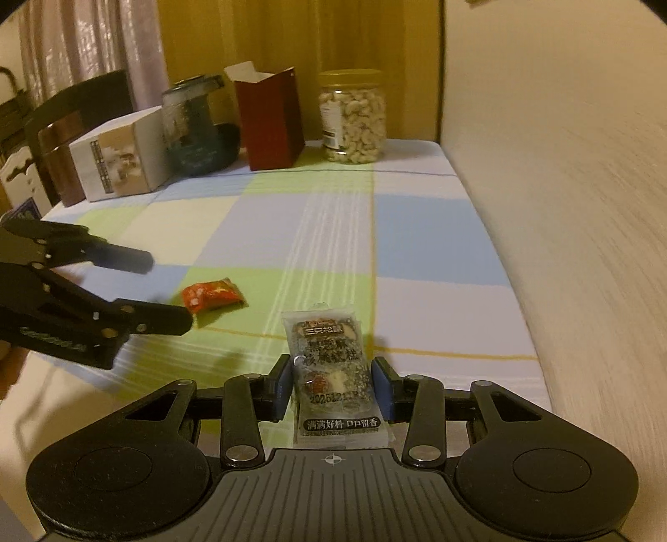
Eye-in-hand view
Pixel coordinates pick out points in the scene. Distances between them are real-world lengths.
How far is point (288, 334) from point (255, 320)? 88 mm
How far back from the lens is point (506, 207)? 251 mm
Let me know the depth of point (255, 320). 226 mm
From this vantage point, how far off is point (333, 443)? 114 mm
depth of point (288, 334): 146 mm
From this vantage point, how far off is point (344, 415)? 121 mm
